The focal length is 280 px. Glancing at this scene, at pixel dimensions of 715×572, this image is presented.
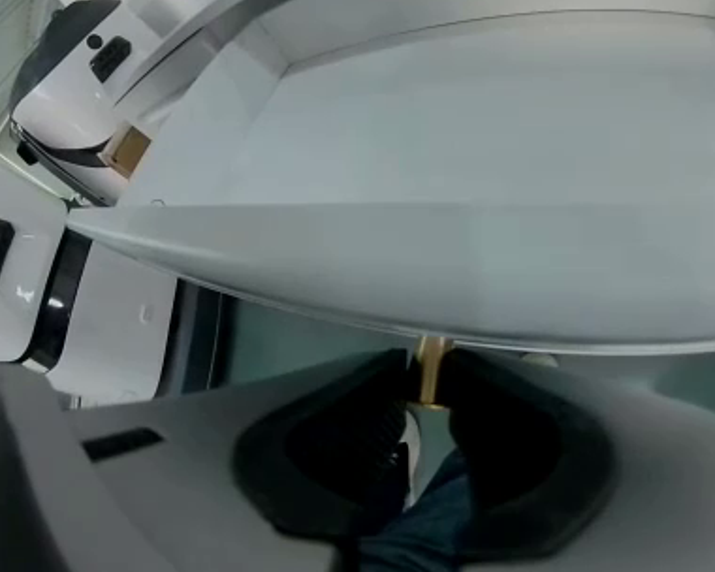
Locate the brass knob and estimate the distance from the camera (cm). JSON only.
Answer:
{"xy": [429, 367], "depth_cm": 10.5}

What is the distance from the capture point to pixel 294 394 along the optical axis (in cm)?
7.7

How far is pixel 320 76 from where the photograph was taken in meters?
0.259

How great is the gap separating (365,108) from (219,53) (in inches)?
7.93

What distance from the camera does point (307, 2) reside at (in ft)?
0.680

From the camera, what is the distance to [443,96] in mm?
170

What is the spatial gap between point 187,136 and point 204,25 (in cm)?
12.7

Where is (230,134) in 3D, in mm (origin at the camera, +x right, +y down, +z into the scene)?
(-153, -162, 292)

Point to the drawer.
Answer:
(542,140)

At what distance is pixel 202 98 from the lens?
0.845 ft

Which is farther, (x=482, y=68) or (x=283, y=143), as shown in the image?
(x=283, y=143)

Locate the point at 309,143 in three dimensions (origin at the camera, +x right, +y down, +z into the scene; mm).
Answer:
(-47, -122, 232)

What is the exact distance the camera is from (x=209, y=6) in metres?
0.194

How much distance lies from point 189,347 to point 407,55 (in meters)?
1.154

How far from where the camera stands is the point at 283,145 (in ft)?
0.826

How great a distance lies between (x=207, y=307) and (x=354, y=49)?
1.077 m

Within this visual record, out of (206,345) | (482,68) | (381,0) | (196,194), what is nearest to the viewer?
(482,68)

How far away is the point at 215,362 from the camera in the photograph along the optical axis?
115.0 cm

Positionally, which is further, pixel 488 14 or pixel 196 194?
pixel 196 194
